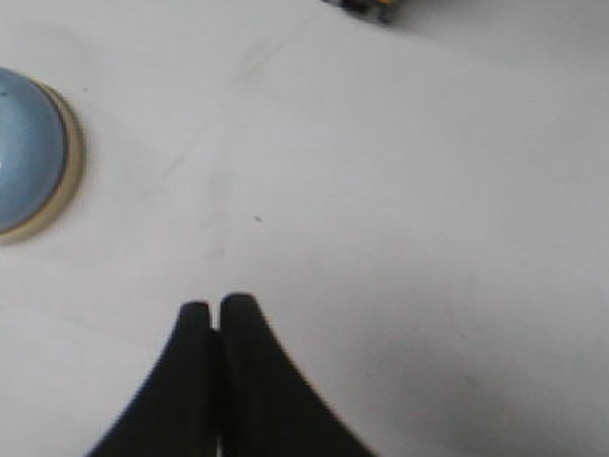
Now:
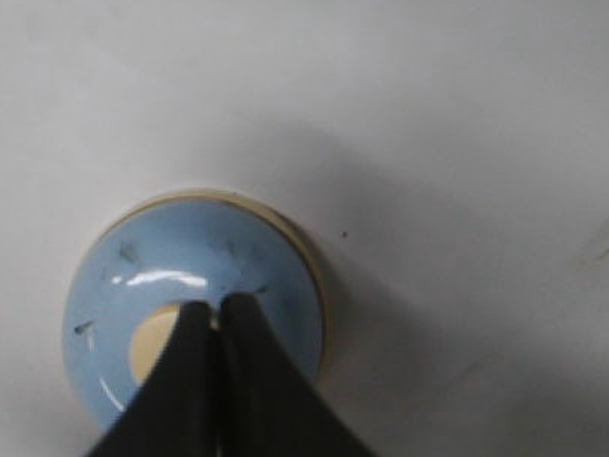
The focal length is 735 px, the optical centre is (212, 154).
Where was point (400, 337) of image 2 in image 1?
[129, 149]
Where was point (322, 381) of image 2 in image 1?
[81, 187]
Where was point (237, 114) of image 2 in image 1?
[6, 25]
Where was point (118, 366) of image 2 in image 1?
out of view
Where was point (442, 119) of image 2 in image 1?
[137, 8]
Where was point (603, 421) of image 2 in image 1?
[266, 180]
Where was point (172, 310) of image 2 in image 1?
out of view
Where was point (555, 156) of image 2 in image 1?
[210, 20]
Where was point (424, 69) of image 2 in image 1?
out of view
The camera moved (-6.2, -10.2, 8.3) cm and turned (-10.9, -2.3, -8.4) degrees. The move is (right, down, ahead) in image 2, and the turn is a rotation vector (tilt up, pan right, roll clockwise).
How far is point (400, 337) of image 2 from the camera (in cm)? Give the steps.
Match in image 1: (129, 149)
Lens distortion: small
Corrected for the turn = (129, 149) rotated by (10.9, 2.3, 8.4) degrees = (169, -2)
Parallax in y = -2 - 337 = -339 px
Pixels from centre = -2 - 154 = -156 px
Depth = (focal length * move down - pixels from centre * move ahead) / parallax = (735 * (-10.2) - (-156) * 8.3) / (-339) = (-7497 - (-1294.8)) / (-339) = -6202.2 / (-339) = 18.3 cm
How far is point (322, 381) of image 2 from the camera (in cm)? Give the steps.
Match in image 1: (81, 187)
Lens distortion: small
Corrected for the turn = (81, 187) rotated by (10.9, 2.3, 8.4) degrees = (117, 30)
Parallax in y = 30 - 381 = -351 px
Pixels from centre = 30 - 154 = -124 px
Depth = (focal length * move down - pixels from centre * move ahead) / parallax = (735 * (-10.2) - (-124) * 8.3) / (-351) = (-7497 - (-1029.2)) / (-351) = -6467.8 / (-351) = 18.4 cm
